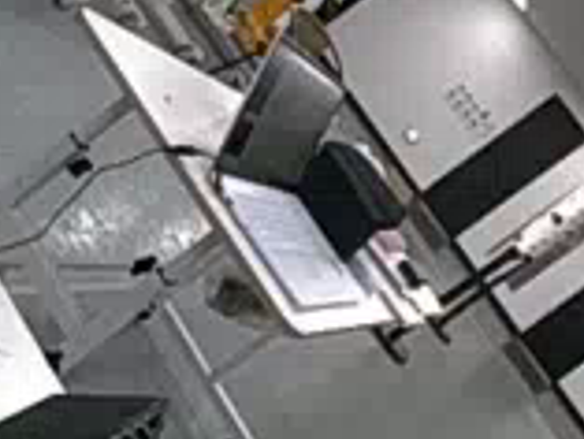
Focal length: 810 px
Are the camera and the point at [187, 132] separated by more than 0.6 m?
1) No
2) Yes
2
Are the camera and the point at [94, 325] separated by more than 1.9 m?
1) Yes
2) No
2
Are the camera and the point at [247, 169] separated by more than 0.64 m?
1) Yes
2) No
1
